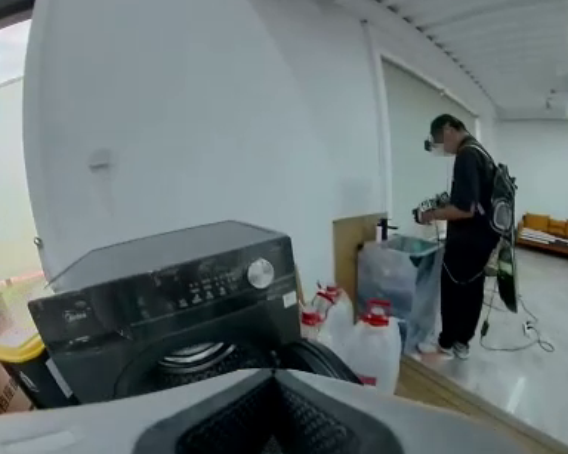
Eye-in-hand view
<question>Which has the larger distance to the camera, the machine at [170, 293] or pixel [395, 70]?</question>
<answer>Pixel [395, 70]</answer>
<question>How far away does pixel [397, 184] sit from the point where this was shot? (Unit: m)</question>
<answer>About 2.1 meters</answer>
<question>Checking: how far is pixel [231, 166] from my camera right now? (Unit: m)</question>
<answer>About 1.2 meters</answer>
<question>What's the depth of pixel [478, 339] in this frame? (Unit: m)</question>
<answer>About 1.4 meters</answer>
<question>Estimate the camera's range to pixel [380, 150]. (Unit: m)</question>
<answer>About 1.8 meters</answer>
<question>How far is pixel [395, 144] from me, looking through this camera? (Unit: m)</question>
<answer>About 2.1 meters</answer>
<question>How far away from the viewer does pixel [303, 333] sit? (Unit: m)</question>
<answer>About 0.7 meters</answer>
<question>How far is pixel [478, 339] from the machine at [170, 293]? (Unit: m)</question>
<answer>About 2.3 meters</answer>
